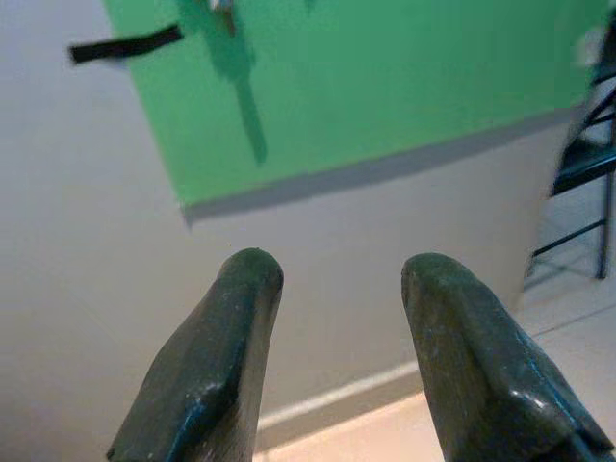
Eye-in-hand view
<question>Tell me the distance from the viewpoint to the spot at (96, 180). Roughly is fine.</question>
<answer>About 41 cm.</answer>
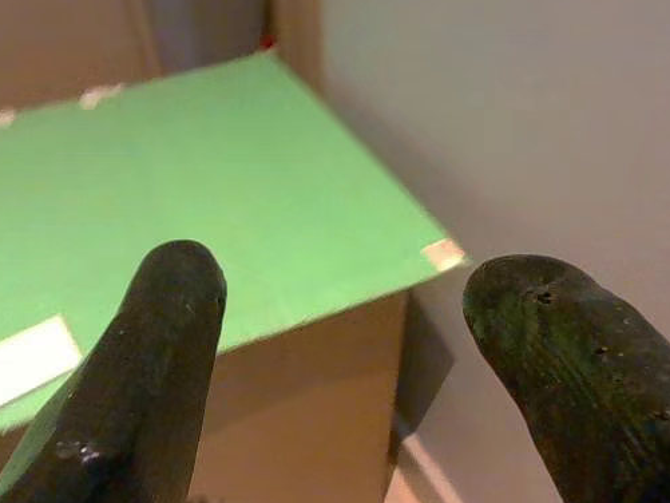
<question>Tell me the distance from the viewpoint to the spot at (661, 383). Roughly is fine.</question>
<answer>About 6 cm.</answer>
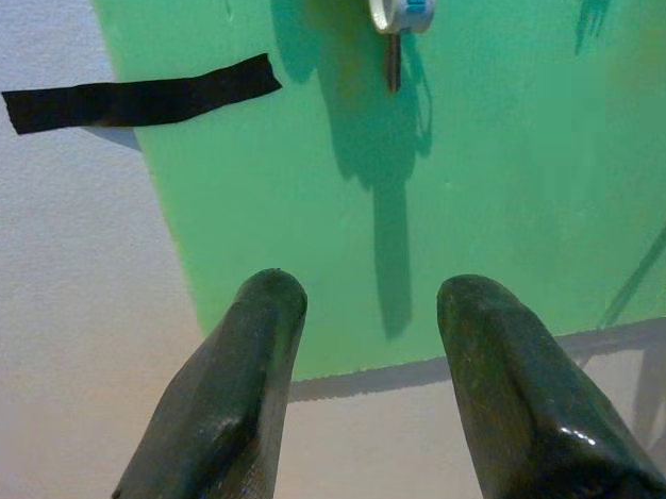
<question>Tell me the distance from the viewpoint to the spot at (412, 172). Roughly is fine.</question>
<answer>About 19 cm.</answer>
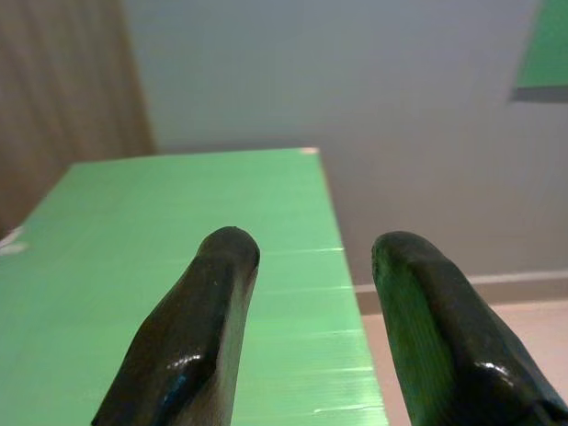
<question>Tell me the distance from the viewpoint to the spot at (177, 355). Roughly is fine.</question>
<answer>About 6 cm.</answer>
